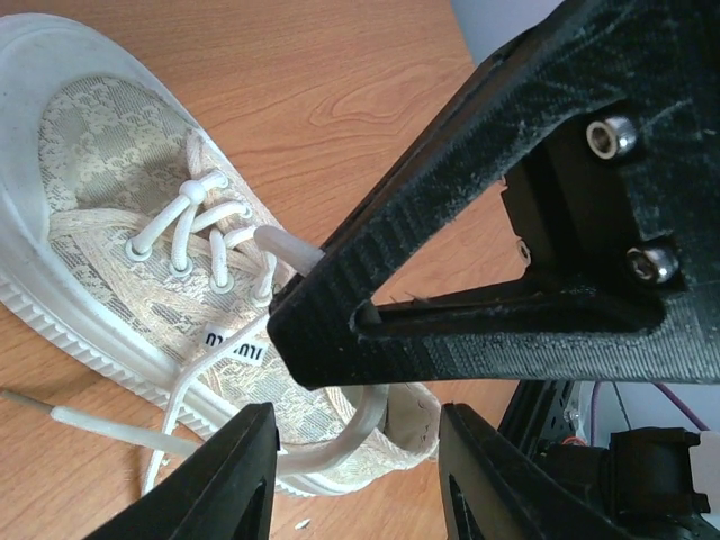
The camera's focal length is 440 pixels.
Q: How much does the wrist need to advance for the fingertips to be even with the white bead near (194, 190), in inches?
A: 3.6 inches.
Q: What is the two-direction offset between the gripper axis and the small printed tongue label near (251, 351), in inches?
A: 1.6 inches to the left, 1.1 inches down.
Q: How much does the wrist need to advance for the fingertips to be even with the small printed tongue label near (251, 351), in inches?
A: 2.7 inches.
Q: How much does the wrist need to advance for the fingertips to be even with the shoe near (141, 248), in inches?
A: 2.9 inches.
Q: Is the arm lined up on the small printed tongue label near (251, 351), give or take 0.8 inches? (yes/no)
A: No.
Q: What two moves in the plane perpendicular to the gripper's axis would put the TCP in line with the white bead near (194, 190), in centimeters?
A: 6.2 centimeters to the left, 3.0 centimeters up.
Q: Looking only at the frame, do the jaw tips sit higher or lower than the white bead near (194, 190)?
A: Lower.
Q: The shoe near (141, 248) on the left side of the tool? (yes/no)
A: Yes.
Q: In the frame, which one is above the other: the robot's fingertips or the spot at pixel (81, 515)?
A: The robot's fingertips.
